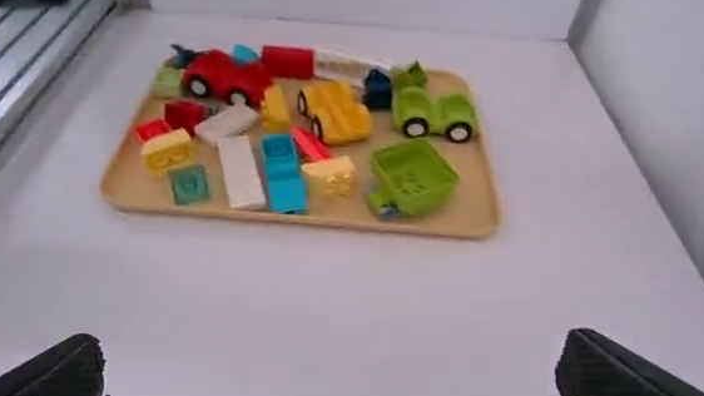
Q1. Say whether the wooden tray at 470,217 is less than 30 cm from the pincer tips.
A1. no

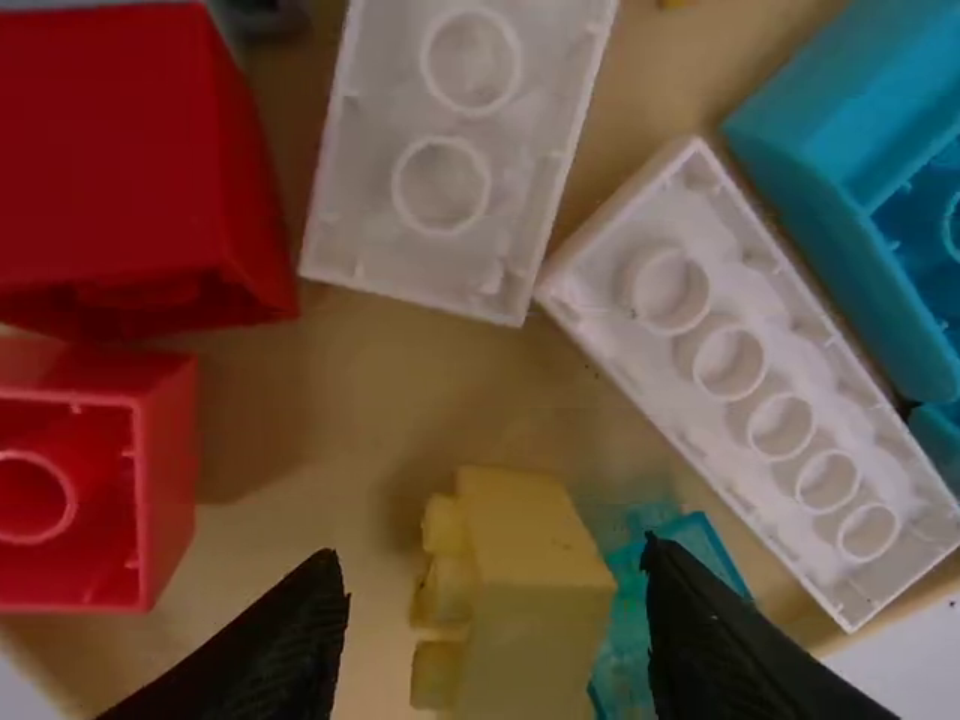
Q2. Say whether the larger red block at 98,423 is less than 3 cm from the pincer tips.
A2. no

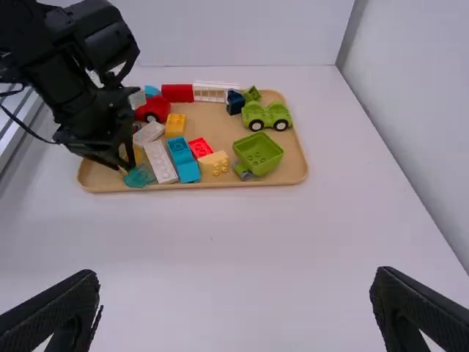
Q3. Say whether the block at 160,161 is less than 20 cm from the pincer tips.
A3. no

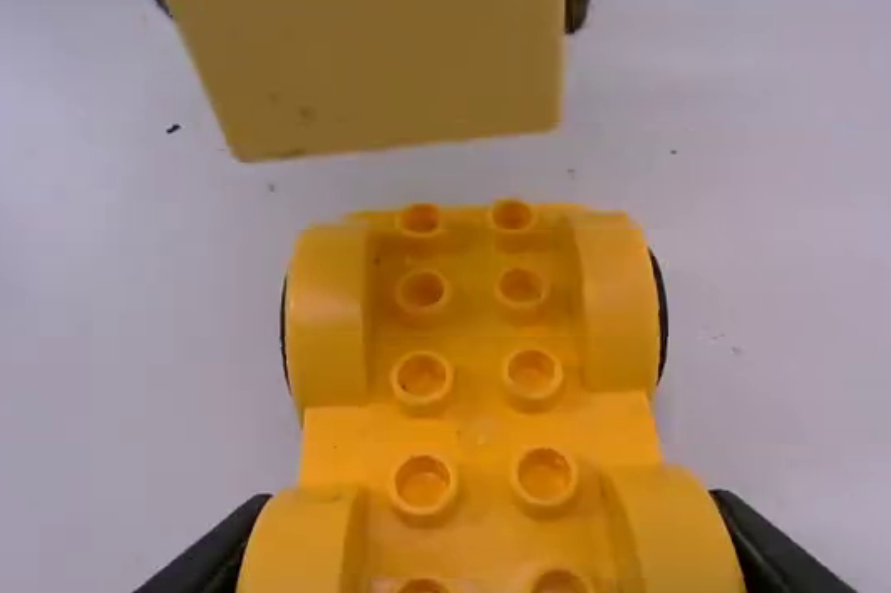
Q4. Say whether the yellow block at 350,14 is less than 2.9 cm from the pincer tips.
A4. no

